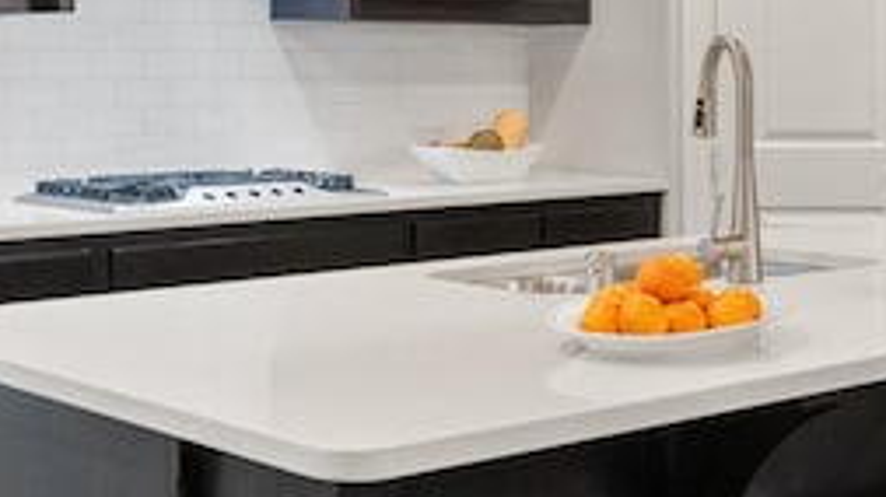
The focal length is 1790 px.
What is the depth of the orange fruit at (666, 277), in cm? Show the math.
Opposite edges: (634, 278), (705, 278)
Physical size ≈ 8.8 cm
Size in pixels = 705 - 634 = 71 px
Depth = focal length × physical size / size in pixels = 1790 × 8.8 / 71 = 221.9 cm
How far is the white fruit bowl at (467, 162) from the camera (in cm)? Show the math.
Opposite edges: (411, 153), (540, 154)
Physical size ≈ 35.9 cm
Size in pixels = √((540 - 411)² + (154 - 153)²) = 129 px
Depth = focal length × physical size / size in pixels = 1790 × 35.9 / 129 = 498.1 cm
